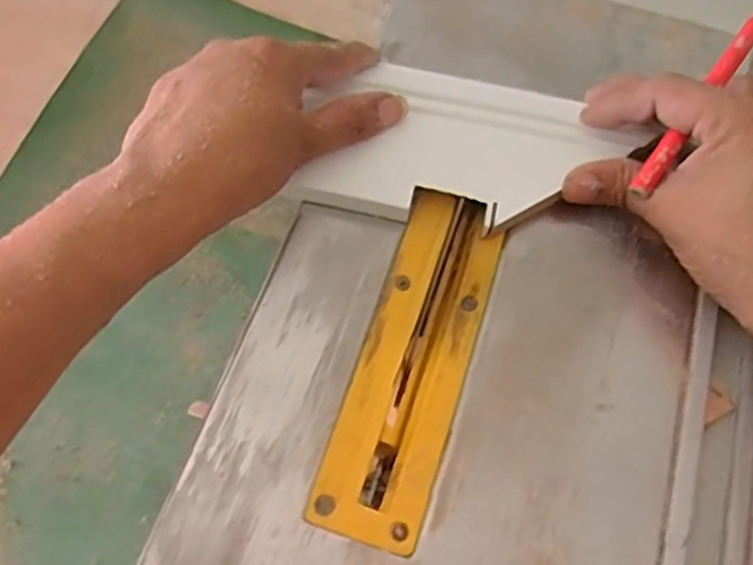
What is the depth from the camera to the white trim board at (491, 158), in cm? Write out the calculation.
Edges: (304, 92), (624, 156)
Actual span across the line of sight ≈ 17.1 cm
Span in the image = √((624 − 304)² + (156 − 92)²) = 326 px
Focal length ≈ 730 px
Depth = focal length × actual span ÷ span in the image = 730 × 17.1 ÷ 326 = 38.3 cm
